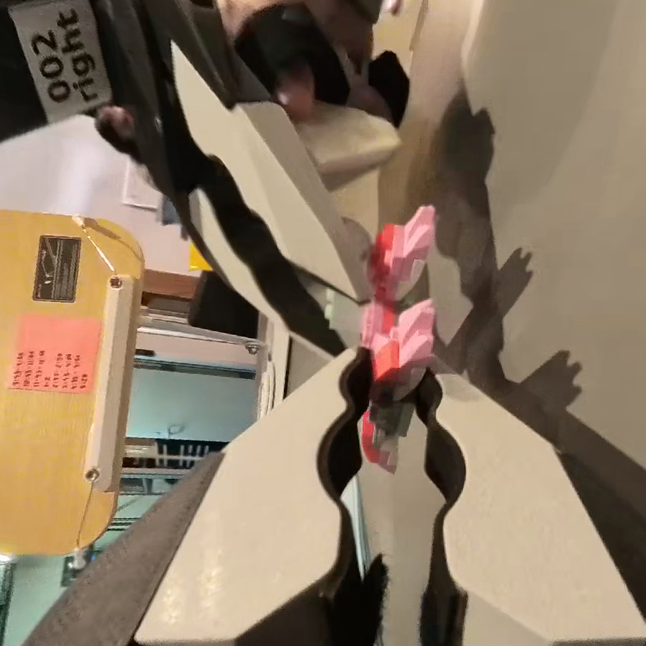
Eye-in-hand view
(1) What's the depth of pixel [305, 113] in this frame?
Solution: 7.1 inches
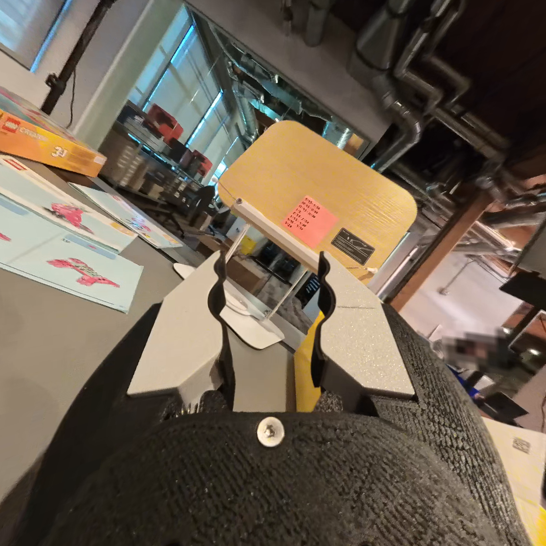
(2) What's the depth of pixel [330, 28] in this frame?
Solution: 96.9 inches
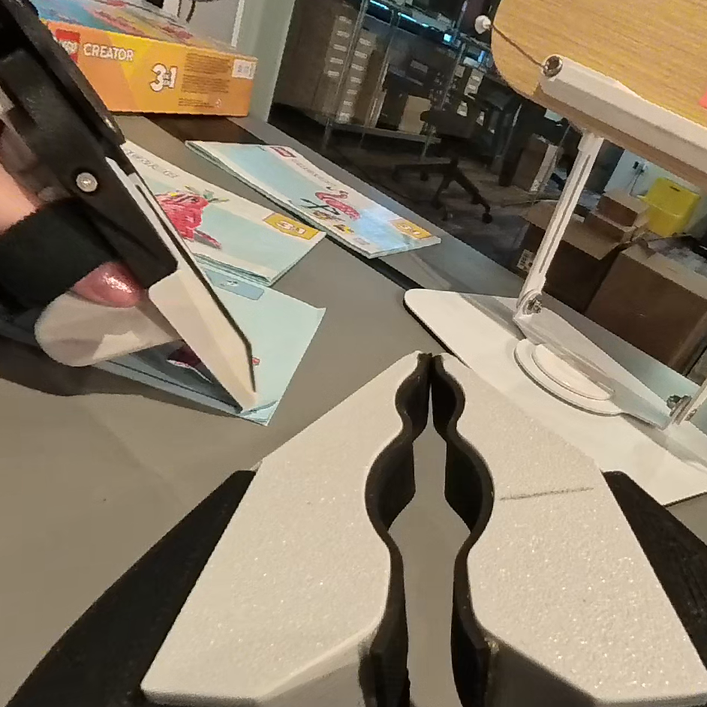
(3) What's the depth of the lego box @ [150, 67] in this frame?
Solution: 22.2 inches
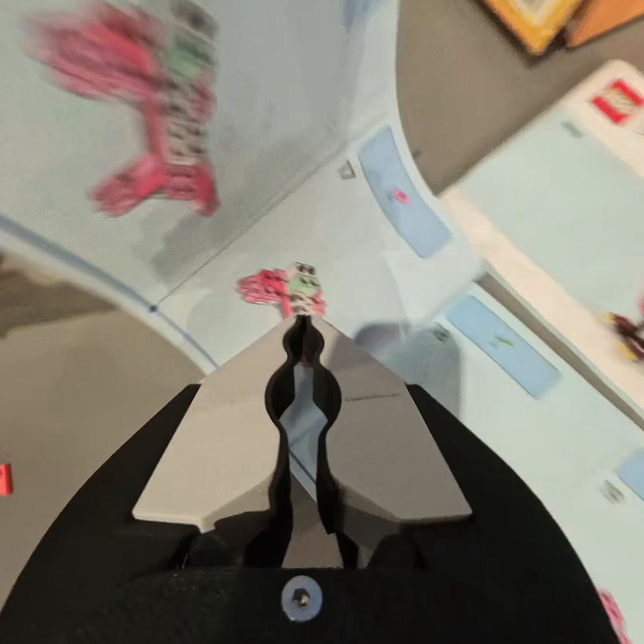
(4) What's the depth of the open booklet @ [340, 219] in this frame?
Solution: 7.4 inches
